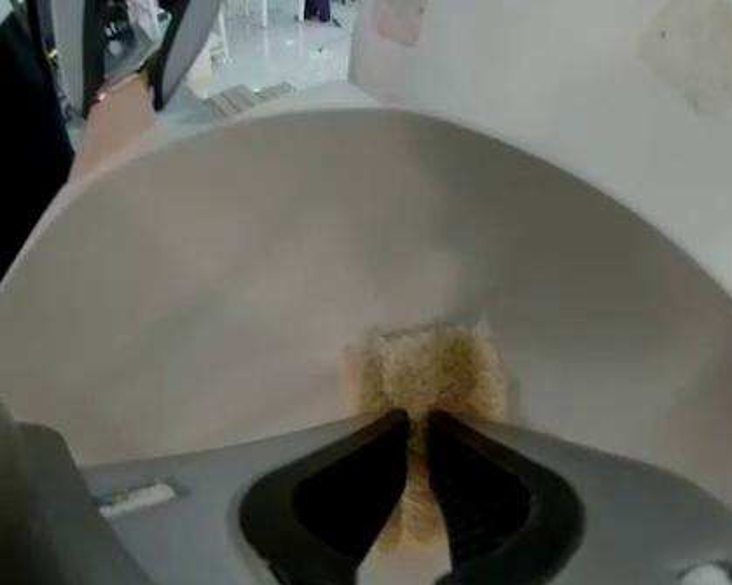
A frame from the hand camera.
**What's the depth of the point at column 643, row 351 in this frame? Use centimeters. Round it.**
11 cm, roughly.

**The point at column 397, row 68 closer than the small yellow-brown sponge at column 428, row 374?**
No.

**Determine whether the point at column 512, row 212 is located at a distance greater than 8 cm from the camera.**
Yes.

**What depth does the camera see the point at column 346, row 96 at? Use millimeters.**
About 159 mm from the camera.

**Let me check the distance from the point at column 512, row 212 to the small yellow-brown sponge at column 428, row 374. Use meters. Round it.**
Looks like 0.11 m.

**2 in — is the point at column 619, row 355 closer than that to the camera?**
No.

